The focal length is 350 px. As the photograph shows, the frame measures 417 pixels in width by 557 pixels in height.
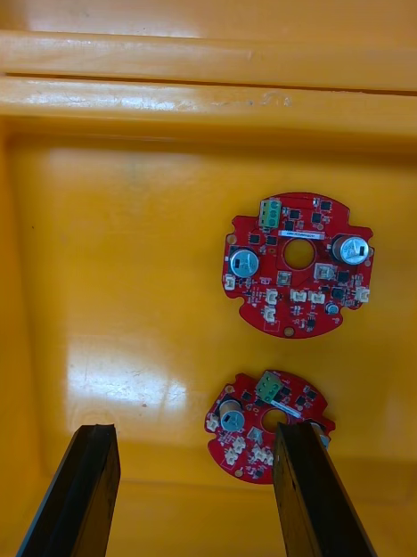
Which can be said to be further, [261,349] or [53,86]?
[261,349]

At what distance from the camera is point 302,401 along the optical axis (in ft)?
0.845

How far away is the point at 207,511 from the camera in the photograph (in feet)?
0.913

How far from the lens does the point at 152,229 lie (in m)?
0.223

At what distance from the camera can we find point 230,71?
13.7 centimetres

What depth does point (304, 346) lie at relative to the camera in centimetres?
24.6

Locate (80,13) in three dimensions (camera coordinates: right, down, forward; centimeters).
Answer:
(-7.1, -14.6, 18.6)

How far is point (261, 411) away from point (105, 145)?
0.209 metres

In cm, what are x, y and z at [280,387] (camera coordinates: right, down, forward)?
(5.0, 7.5, 24.6)

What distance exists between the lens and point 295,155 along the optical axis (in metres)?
0.207

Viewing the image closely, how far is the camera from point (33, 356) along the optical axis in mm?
256

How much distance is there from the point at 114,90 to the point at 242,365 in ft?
0.622

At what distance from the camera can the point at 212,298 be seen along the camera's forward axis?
236 mm

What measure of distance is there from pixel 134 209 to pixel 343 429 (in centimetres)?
22.1

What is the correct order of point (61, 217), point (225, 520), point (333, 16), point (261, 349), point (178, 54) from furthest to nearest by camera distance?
1. point (225, 520)
2. point (261, 349)
3. point (61, 217)
4. point (333, 16)
5. point (178, 54)

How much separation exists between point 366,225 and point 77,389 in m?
0.234

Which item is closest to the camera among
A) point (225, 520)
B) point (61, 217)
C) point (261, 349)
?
point (61, 217)

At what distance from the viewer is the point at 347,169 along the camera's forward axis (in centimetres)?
20.8

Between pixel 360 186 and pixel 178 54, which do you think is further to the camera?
pixel 360 186

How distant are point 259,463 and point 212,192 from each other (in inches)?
7.90

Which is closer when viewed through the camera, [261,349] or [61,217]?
[61,217]

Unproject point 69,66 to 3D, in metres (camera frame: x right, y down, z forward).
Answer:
(-0.057, -0.086, 0.137)
